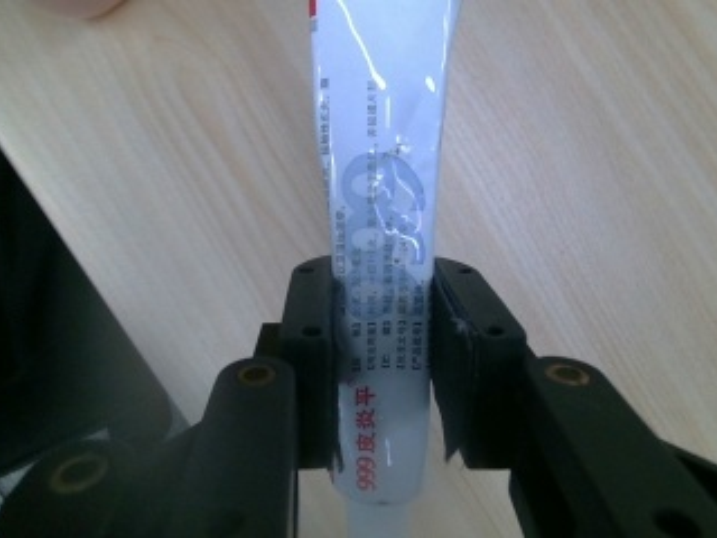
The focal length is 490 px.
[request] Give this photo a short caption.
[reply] Gripper holding a printed tube
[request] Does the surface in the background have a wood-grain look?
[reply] Yes, it has a pale wood-grain pattern.
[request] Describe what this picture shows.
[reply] A black two-jawed gripper holds a white tube with red and dark printed writing above a light wood-grain surface.
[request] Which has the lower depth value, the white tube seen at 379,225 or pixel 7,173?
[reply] white tube seen at 379,225
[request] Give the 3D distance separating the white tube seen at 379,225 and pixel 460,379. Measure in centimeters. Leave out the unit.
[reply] 3.1
